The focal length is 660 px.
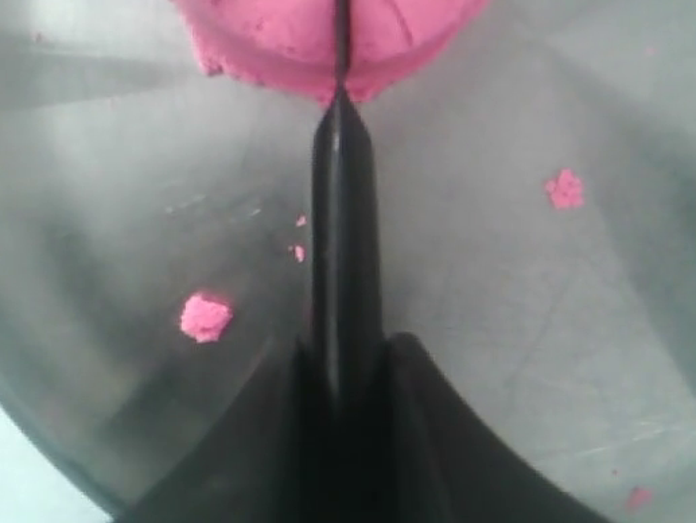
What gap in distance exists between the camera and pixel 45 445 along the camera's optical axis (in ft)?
0.42

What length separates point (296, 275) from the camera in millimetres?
136

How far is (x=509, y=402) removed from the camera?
149mm

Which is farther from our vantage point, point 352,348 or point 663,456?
point 663,456

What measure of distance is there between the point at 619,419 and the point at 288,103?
102 millimetres

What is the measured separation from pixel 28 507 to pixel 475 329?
0.330ft

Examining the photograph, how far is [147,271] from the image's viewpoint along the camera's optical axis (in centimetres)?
13.4

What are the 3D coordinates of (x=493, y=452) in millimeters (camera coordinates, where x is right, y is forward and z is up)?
(19, 88, -25)

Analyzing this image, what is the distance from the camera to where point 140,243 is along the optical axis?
0.437ft

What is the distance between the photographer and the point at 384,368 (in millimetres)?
109

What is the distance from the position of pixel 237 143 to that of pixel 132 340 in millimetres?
45

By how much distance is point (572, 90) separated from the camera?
0.480 ft

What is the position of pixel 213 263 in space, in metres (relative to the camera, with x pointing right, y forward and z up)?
(-0.028, 0.135, 0.000)

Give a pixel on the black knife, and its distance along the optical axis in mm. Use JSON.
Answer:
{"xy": [342, 221], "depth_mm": 106}

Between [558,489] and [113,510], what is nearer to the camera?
[558,489]

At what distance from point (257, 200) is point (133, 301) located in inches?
1.27

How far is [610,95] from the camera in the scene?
0.15 m
